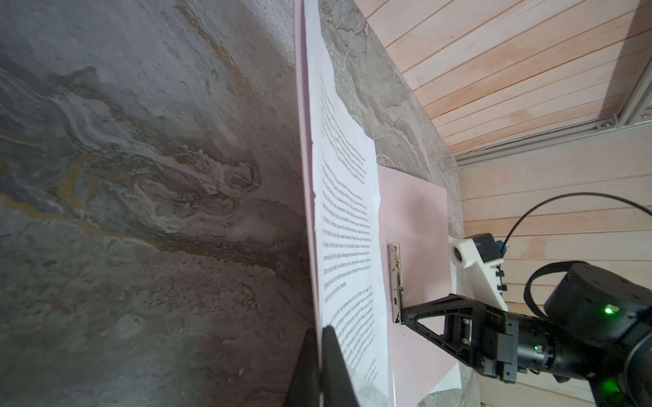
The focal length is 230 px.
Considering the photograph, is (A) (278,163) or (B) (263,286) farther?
(A) (278,163)

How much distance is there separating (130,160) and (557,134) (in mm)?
977

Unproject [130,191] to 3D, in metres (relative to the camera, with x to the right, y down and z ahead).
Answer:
(-0.095, -0.009, 0.114)

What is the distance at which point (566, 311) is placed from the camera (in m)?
0.244

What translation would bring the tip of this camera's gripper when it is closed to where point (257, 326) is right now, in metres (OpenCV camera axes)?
(-0.042, 0.024, 0.063)

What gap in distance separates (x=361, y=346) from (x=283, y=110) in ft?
0.636

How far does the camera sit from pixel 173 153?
13.1 cm

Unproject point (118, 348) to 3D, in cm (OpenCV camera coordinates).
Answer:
(-9.2, 5.9, 10.4)

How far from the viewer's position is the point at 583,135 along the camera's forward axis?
63.8 cm

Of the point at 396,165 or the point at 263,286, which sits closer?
the point at 263,286

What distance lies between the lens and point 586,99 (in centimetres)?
56.2

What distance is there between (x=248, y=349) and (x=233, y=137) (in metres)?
0.134

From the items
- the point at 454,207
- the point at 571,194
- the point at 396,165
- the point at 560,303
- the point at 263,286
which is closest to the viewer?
the point at 263,286

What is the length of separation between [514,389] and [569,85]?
2.489 ft

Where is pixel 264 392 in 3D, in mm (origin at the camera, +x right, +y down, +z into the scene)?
(-38, 116, 155)

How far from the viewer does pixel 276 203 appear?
7.14 inches

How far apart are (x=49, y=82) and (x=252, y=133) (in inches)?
3.89

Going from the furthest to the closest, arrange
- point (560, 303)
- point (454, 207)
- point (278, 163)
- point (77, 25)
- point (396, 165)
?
point (454, 207) > point (396, 165) > point (560, 303) > point (278, 163) > point (77, 25)

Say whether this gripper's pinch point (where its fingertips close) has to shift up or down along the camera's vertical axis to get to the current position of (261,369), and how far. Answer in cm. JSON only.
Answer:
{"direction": "down", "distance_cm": 5.1}

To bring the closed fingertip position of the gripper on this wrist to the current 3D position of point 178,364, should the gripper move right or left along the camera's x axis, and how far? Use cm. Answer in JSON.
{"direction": "left", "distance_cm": 7.4}

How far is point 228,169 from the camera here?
15.4 cm

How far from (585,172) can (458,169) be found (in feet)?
0.995

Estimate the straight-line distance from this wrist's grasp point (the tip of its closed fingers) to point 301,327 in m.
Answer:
0.101

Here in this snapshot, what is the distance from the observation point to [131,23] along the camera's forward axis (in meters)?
0.123

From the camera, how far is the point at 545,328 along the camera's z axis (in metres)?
0.256

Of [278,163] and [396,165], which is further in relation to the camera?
[396,165]

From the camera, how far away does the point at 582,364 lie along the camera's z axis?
245mm
